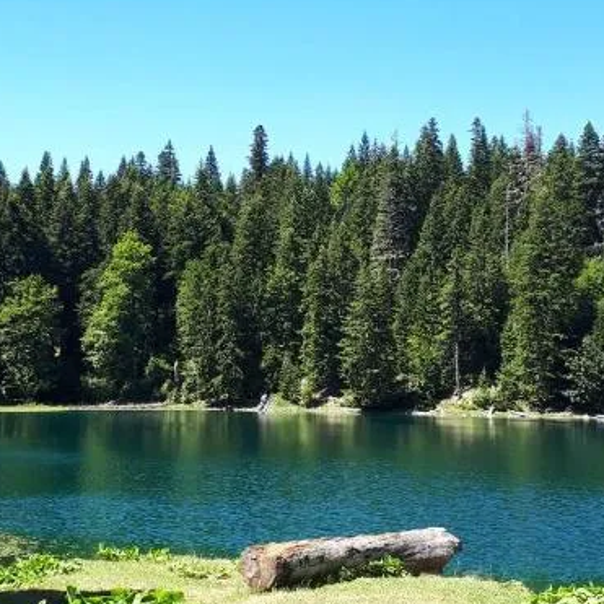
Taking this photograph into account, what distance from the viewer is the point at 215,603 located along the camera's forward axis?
19221mm

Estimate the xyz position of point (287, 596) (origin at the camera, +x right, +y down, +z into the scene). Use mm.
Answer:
(-319, 6259, 19306)

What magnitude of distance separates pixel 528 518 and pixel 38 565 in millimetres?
25068

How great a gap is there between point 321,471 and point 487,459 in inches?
534

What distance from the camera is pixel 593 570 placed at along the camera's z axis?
104 feet

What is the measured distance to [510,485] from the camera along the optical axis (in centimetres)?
5142

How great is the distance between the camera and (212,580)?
22.9 metres

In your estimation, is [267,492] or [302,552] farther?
[267,492]

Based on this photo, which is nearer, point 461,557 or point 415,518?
point 461,557

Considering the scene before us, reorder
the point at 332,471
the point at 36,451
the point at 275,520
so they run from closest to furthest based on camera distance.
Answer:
1. the point at 275,520
2. the point at 332,471
3. the point at 36,451

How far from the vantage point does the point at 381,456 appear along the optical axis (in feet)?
214

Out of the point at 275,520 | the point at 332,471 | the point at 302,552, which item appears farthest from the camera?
the point at 332,471

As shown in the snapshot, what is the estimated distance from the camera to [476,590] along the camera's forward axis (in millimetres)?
21246

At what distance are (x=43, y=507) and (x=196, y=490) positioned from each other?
8.69 metres

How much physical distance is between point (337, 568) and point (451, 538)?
4181 mm

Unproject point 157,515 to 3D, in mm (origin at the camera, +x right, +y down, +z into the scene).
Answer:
(-6575, 9697, 40934)

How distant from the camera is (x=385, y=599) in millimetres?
18404

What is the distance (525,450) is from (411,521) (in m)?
33.6

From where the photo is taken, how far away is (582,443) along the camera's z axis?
251 ft

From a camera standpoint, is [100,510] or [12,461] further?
[12,461]

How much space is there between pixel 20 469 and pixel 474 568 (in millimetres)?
35037

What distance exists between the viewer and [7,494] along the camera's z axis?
153ft

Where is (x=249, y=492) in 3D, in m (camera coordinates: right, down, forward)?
(-2.75, 10.04, 47.76)
